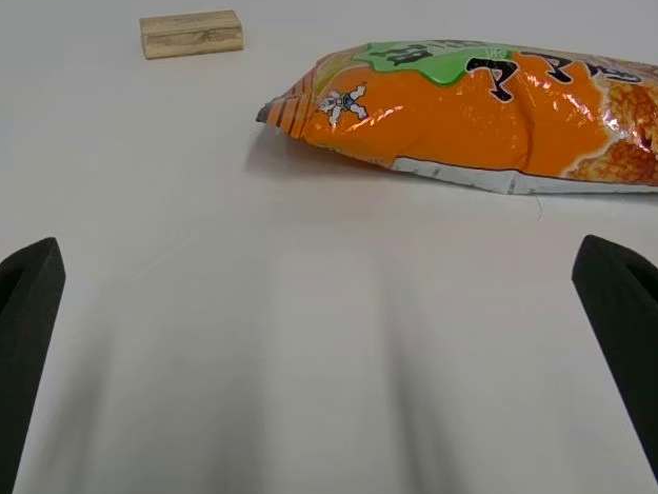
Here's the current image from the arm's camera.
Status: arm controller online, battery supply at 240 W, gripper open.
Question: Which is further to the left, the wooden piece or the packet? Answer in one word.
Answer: Wood

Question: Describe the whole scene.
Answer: A pale, smooth surface holds a shiny, mostly orange packet with Japanese lettering and a small rectangular piece of wood. The packet runs off the right side of the view, and the wood is near the top left. Two dark gripper fingers show at the left and right edges.

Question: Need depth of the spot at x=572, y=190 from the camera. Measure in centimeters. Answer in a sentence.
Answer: The depth of the spot at x=572, y=190 is 31.6 centimetres.

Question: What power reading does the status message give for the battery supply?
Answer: The battery supply is at 240 W.

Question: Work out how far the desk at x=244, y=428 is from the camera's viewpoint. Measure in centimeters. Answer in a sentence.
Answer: The estimated depth of the desk at x=244, y=428 from the camera is 20.8 centimetres.

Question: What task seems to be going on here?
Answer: A gripper seems to be getting ready to pick up something from the pale surface.

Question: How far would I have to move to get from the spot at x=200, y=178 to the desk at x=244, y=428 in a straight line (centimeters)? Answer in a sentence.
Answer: The segment joining the spot at x=200, y=178 and the desk at x=244, y=428 has a length of 14.5 centimetres.

